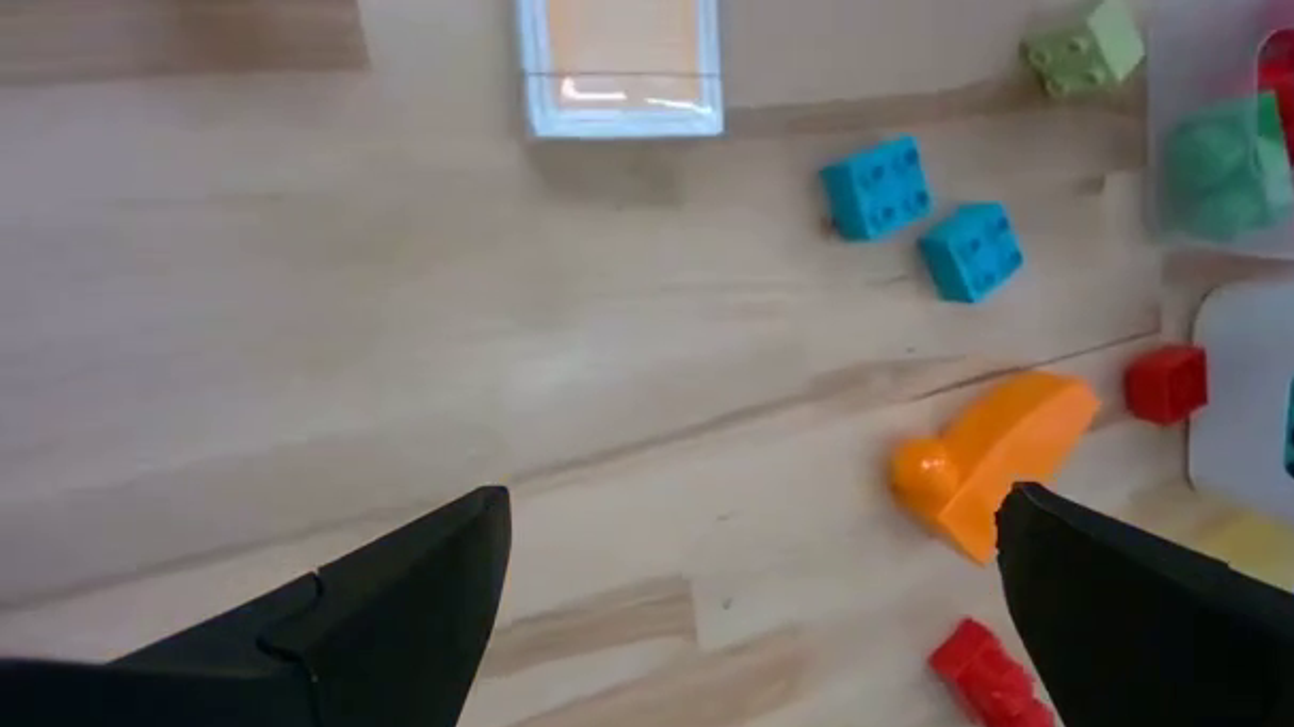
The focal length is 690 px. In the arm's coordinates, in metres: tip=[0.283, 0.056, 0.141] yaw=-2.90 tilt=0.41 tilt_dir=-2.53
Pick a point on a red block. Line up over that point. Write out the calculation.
Red block: pixel (1167, 374)
Where the gripper would land: (557, 362)
Offset right in the picture ≈ 0.301 m
Offset up in the picture ≈ -0.023 m
Picture right, in the arm's axes = (cos(yaw), sin(yaw)) = (cos(-2.90), sin(-2.90)) = (-0.971, -0.239)
Picture up, in the arm's axes = (-sin(yaw), cos(yaw)) = (0.239, -0.971)
Move = offset right × picture right + offset up × picture up = 0.301 × (-0.971, -0.239) + (-0.023) × (0.239, -0.971) = (-0.298, -0.050) m
Goal = tip + move = (0.283, 0.056) + (-0.298, -0.050) = (-0.015, 0.006) m
Distance to move = √((-0.298)² + (-0.050)²) = 0.302 m
Lined up to begin with (within 0.02 m)? 0.302 ≥ 0.02, so no
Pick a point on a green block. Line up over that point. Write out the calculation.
Green block: pixel (1088, 54)
Where the gripper would land: (557, 362)
Offset right in the picture ≈ 0.218 m
Offset up in the picture ≈ 0.118 m
Picture right, in the arm's axes = (cos(yaw), sin(yaw)) = (cos(-2.90), sin(-2.90)) = (-0.971, -0.239)
Picture up, in the arm's axes = (-sin(yaw), cos(yaw)) = (0.239, -0.971)
Move = offset right × picture right + offset up × picture up = 0.218 × (-0.971, -0.239) + 0.118 × (0.239, -0.971) = (-0.183, -0.167) m
Goal = tip + move = (0.283, 0.056) + (-0.183, -0.167) = (0.100, -0.111) m
Distance to move = √((-0.183)² + (-0.167)²) = 0.248 m
Lined up to begin with (within 0.02 m)? 0.248 ≥ 0.02, so no
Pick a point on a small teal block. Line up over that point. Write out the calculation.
Small teal block: pixel (879, 192)
Where the gripper would land: (557, 362)
Offset right in the picture ≈ 0.122 m
Offset up in the picture ≈ 0.061 m
Picture right, in the arm's axes = (cos(yaw), sin(yaw)) = (cos(-2.90), sin(-2.90)) = (-0.971, -0.239)
Picture up, in the arm's axes = (-sin(yaw), cos(yaw)) = (0.239, -0.971)
Move = offset right × picture right + offset up × picture up = 0.122 × (-0.971, -0.239) + 0.061 × (0.239, -0.971) = (-0.104, -0.088) m
Goal = tip + move = (0.283, 0.056) + (-0.104, -0.088) = (0.179, -0.032) m
Distance to move = √((-0.104)² + (-0.088)²) = 0.136 m
Lined up to begin with (within 0.02 m)? 0.136 ≥ 0.02, so no
